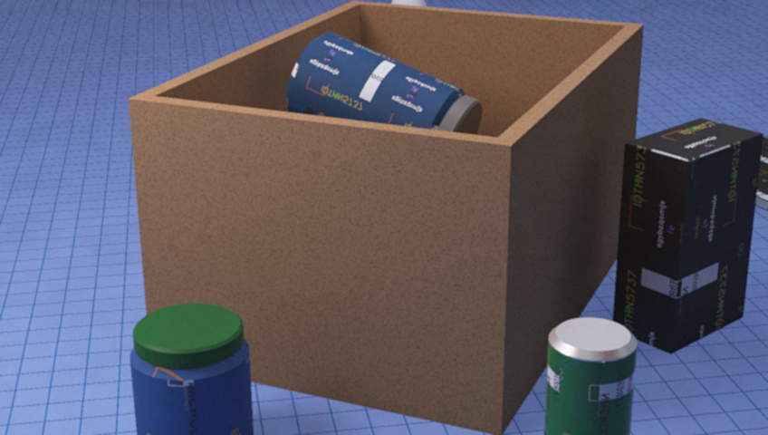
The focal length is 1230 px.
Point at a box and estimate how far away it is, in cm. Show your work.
Pixel: (686, 231)
Endpoints: (670, 353), (696, 119)
Size in the image = sqrt((696 - 670)^2 + (353 - 119)^2) = 235 px
Actual size: about 19.7 cm
Depth = focal length * actual size / size in the image = 1230 * 19.7 / 235 = 103.1 cm
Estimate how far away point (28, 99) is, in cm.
173.1
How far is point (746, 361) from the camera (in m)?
0.990
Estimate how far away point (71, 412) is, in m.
0.920
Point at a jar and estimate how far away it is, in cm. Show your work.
Pixel: (191, 372)
Endpoints: (131, 373), (249, 367)
Size in the image = sqrt((249 - 131)^2 + (373 - 367)^2) = 118 px
Actual size: about 7.8 cm
Depth = focal length * actual size / size in the image = 1230 * 7.8 / 118 = 81.3 cm
